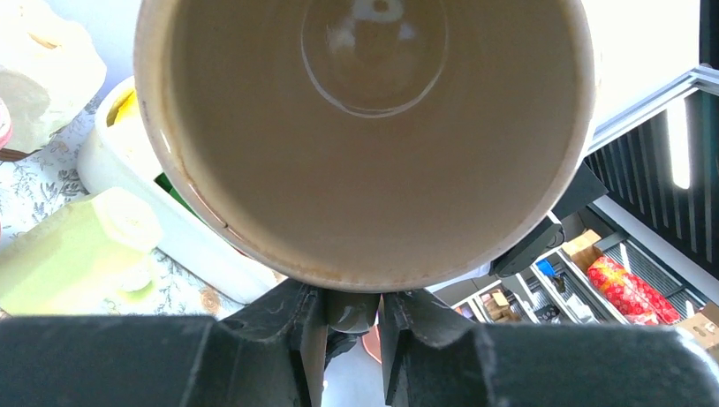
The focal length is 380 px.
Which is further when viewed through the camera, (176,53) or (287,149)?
(287,149)

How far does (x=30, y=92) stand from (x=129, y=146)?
0.342ft

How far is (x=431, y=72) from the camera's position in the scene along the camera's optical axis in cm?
12.3

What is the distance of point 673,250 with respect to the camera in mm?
3632

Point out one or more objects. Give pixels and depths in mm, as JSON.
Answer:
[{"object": "empty mug", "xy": [370, 141], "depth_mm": 125}]

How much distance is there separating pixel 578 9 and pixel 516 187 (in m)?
0.039

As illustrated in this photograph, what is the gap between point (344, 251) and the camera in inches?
4.00

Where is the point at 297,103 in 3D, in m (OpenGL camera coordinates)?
(-0.020, 0.031, -0.120)

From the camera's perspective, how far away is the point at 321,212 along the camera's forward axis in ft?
0.356

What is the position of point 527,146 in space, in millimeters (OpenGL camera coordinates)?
(42, 14, -94)

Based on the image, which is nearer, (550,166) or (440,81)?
(550,166)

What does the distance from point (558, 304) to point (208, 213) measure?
4.273 meters

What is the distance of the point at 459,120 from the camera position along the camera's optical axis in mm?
114

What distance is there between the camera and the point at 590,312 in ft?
11.765

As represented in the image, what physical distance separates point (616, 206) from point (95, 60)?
4857 millimetres

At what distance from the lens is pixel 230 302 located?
54.6 centimetres

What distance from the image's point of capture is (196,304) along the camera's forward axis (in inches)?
19.02
